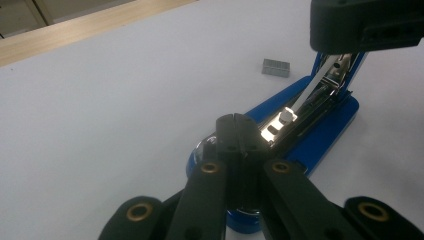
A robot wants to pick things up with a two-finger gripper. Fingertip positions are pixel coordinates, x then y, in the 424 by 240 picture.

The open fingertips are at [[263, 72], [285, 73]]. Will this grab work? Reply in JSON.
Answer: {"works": false, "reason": "too_narrow"}

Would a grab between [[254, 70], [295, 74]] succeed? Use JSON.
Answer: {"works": true}

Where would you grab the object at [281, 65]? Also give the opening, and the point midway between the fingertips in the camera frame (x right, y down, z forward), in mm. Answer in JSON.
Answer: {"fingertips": [[273, 81], [276, 58]], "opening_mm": 35, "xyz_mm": [58, -47, 200]}

